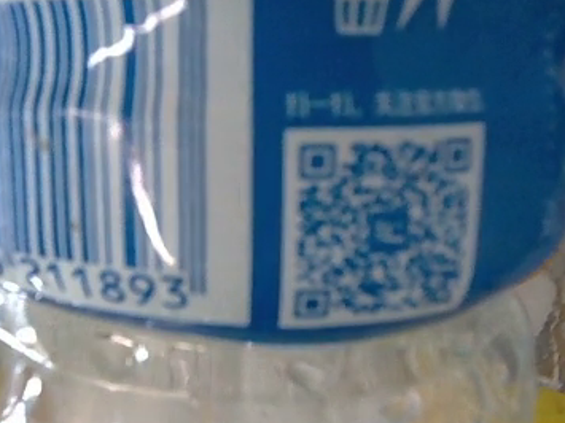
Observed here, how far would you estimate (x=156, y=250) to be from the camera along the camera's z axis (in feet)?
0.199

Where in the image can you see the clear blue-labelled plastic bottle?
[231, 15]

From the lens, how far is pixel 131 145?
58mm

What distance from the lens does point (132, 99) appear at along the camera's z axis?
0.058 meters

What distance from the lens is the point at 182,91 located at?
0.058 m

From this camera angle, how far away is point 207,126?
0.193 feet
